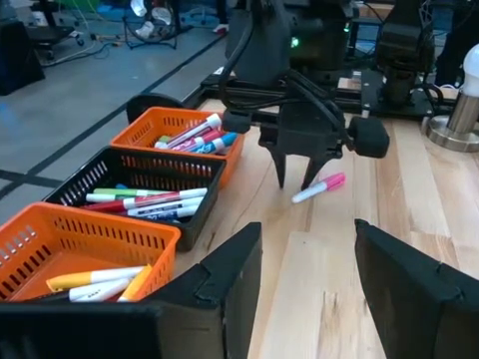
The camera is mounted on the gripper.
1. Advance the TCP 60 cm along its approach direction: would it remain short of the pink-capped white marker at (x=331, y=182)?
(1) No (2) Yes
(1) No
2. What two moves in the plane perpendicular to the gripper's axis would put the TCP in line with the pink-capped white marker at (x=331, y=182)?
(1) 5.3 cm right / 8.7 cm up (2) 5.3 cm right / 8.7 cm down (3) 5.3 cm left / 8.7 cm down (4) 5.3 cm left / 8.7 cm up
(2) 5.3 cm right / 8.7 cm down
